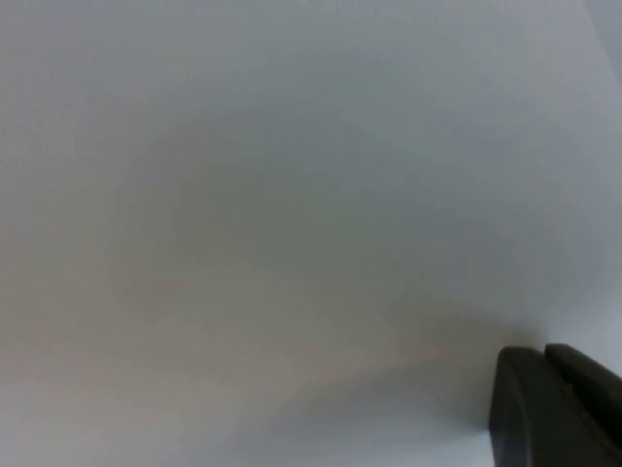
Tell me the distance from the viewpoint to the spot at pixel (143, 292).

0.113m

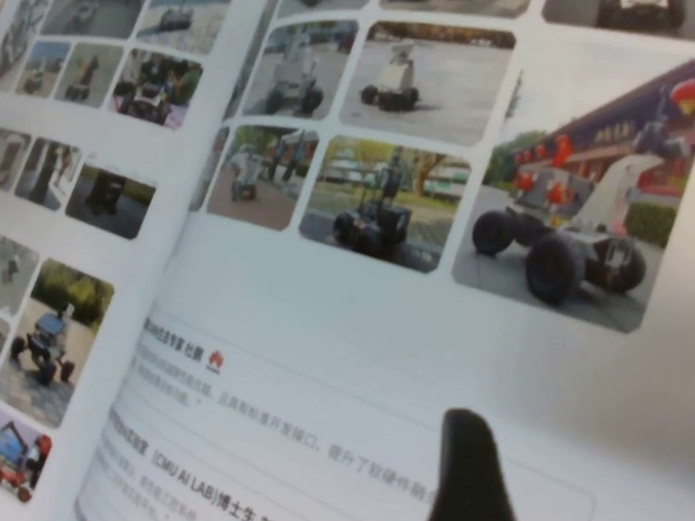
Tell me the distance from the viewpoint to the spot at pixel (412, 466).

0.146m

